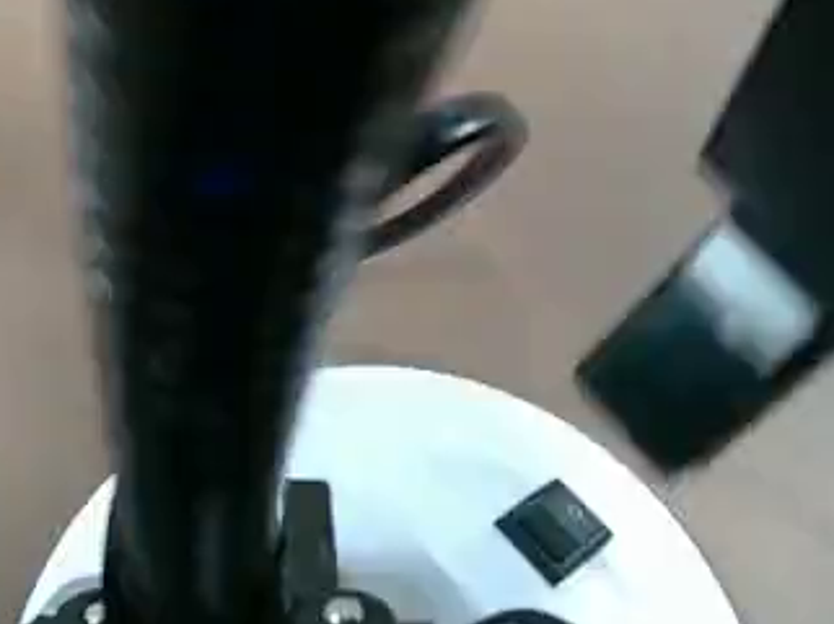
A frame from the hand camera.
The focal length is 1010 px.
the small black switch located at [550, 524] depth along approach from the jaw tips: 4.4 cm
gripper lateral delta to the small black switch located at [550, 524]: 5.4 cm to the right
